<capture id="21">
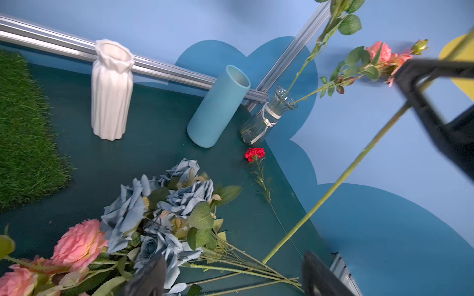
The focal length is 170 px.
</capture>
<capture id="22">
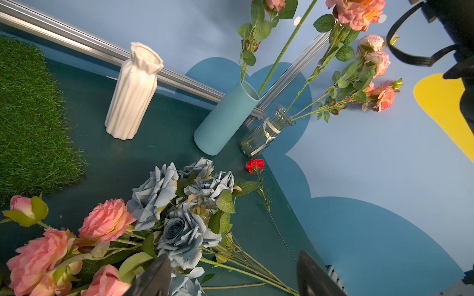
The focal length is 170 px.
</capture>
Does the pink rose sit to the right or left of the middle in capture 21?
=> Left
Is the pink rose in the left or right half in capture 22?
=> Left
